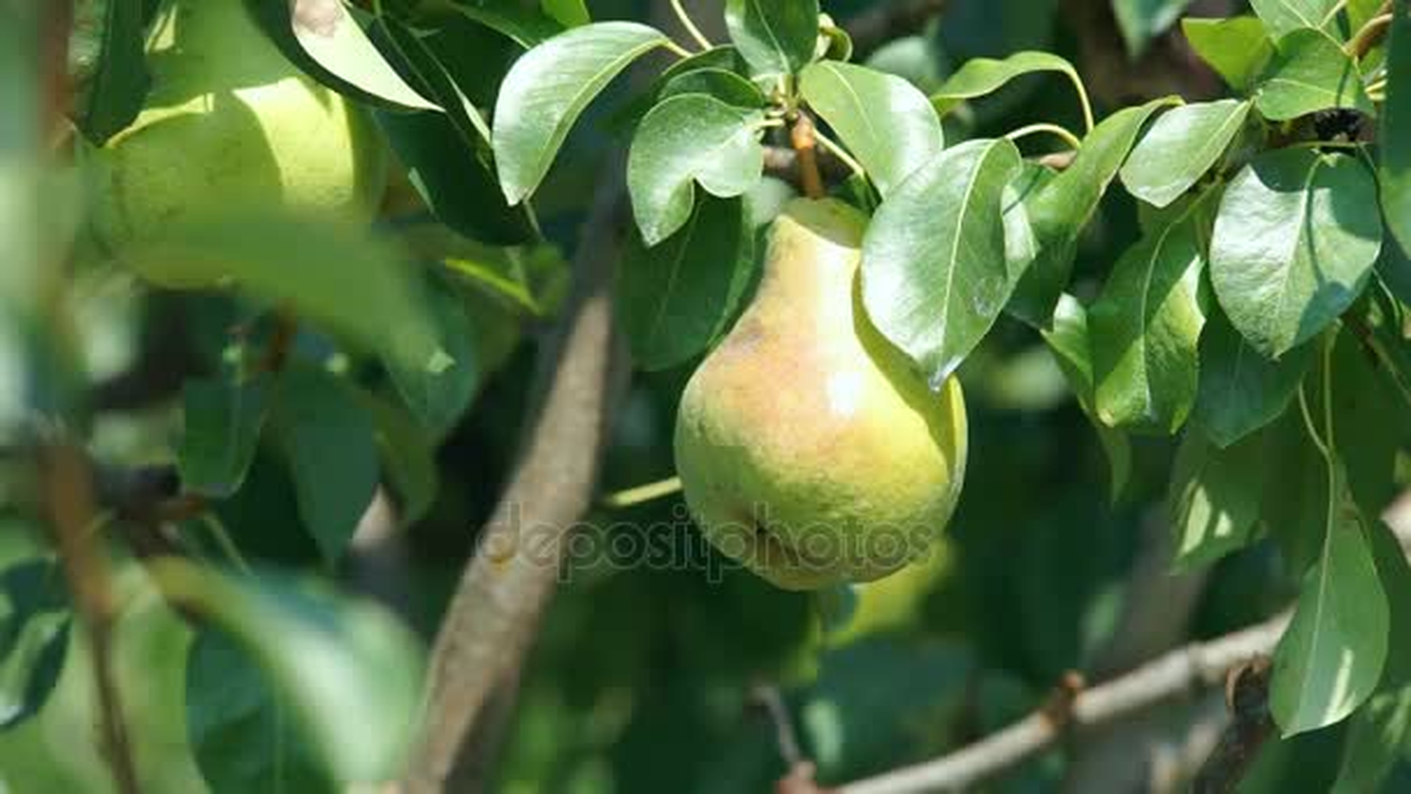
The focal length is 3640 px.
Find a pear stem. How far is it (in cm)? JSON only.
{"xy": [808, 156], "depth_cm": 91.8}
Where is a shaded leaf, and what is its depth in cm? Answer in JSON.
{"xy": [1333, 628], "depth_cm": 89.9}
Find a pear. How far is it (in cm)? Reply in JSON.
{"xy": [815, 423], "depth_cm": 86.0}
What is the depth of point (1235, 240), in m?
0.850
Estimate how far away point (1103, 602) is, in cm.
137.6
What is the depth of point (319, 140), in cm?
90.5
